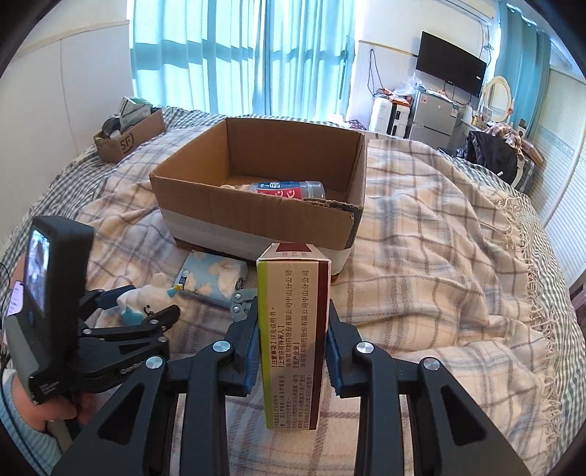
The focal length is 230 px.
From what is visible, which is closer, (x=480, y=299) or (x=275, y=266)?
(x=275, y=266)

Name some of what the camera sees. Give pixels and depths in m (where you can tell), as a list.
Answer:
- open cardboard box [264,204]: 0.182 m
- small SF carton [128,135]: 0.456 m
- bottle [289,190]
- upright medicine box [293,340]: 0.085 m

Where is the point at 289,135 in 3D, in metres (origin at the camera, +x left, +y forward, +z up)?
(0.005, 0.311, 0.166)

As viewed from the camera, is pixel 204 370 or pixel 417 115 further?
pixel 417 115

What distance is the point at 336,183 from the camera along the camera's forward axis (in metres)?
0.35

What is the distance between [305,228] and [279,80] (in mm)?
2352

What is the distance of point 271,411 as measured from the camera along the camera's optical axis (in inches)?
3.53

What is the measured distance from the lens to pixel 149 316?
167 mm

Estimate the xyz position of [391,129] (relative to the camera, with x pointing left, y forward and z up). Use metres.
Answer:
(-0.810, 1.560, 0.956)

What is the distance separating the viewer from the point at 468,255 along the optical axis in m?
0.26

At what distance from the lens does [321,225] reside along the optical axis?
0.19m

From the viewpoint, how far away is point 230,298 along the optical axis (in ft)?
0.71

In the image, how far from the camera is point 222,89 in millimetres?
1328

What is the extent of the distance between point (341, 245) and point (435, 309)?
0.424ft

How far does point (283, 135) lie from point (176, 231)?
0.676 ft

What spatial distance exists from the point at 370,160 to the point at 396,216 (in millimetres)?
168

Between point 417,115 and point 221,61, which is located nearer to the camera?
point 221,61

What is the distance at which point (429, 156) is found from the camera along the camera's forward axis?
1.287 ft
